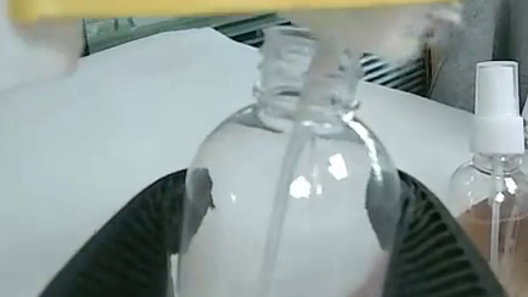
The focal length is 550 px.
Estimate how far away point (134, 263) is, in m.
0.093
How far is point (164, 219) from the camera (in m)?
0.107
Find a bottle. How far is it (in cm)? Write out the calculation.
Position in the image: (330, 169)
Edge pixels: (184, 201), (397, 221)
Span in the image = sqrt((397 - 184)^2 + (221 - 201)^2) = 214 px
Physical span: about 4.3 cm
Depth = focal length * physical span / span in the image = 550 * 4.3 / 214 = 11.1 cm
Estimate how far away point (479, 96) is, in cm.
24.9
